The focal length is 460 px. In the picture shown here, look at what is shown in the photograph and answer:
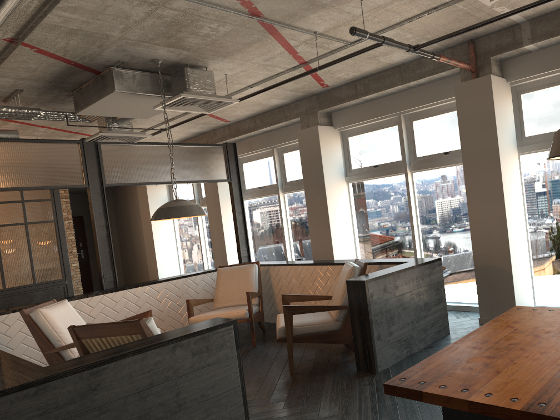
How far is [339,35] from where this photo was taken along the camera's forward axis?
4455 mm

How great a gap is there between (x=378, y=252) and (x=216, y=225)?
3489mm

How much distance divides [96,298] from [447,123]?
15.1 ft

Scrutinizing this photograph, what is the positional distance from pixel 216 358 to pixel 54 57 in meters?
3.30

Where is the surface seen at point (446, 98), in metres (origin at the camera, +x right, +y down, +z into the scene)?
(1.93, -1.36, 5.27)

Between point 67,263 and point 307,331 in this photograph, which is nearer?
point 307,331

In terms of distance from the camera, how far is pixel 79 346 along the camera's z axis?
3.63 meters

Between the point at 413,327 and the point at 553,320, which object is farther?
the point at 413,327

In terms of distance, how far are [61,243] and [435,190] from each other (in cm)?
535

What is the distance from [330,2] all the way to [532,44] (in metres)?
2.05

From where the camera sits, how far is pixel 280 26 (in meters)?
4.20

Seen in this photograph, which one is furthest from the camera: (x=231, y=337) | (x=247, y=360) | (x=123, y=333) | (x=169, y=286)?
(x=169, y=286)

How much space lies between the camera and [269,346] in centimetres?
553

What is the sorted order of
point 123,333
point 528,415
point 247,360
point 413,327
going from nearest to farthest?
point 528,415 < point 123,333 < point 413,327 < point 247,360

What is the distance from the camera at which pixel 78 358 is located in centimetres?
294

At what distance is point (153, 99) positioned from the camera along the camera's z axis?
5.60m

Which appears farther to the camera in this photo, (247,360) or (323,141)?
(323,141)

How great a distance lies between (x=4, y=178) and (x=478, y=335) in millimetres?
6082

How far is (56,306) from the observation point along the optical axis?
5.22 metres

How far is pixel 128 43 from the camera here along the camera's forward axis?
4627 millimetres

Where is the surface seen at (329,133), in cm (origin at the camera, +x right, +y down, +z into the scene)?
(70, -112, 681)

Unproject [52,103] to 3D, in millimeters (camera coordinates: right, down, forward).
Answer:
(-2543, -1257, 6558)

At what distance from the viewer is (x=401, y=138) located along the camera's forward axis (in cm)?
597
